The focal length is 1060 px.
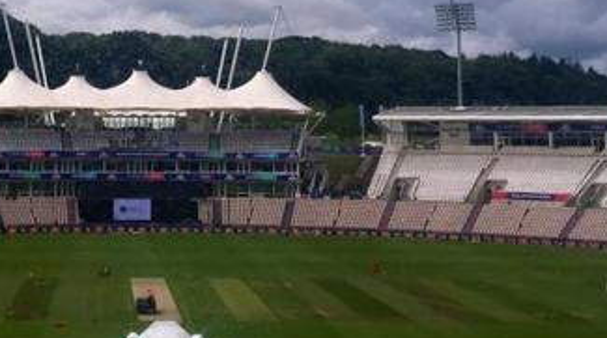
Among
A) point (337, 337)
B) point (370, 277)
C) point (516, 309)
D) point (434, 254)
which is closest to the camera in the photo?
point (337, 337)

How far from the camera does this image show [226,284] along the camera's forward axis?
50595 millimetres

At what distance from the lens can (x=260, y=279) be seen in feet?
173

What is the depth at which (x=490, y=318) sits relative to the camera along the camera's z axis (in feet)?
139

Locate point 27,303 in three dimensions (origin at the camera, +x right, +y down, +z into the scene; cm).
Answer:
(-1148, 559, 4291)

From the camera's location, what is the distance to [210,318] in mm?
40691

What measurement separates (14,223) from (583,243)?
4072 cm

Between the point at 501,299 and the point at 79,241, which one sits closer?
the point at 501,299

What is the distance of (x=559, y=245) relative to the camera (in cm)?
7338

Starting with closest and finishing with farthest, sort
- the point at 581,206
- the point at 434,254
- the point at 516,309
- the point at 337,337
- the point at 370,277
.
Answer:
the point at 337,337 → the point at 516,309 → the point at 370,277 → the point at 434,254 → the point at 581,206

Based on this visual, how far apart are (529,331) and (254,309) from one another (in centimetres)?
1097

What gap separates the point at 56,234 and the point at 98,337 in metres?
41.2

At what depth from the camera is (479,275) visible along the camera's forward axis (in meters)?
56.2

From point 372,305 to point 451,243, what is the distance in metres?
29.8

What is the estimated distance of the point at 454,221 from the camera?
80076 mm

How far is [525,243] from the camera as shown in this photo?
7445 centimetres

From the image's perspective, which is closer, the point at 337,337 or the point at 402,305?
the point at 337,337

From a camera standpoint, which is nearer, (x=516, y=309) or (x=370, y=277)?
(x=516, y=309)

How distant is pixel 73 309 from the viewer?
4202 centimetres

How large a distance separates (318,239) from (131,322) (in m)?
36.6

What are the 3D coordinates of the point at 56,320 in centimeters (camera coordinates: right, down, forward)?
(-934, 574, 3925)

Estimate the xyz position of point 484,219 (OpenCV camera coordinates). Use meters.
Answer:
(13.36, 3.78, 79.92)

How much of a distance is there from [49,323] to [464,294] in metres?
19.8
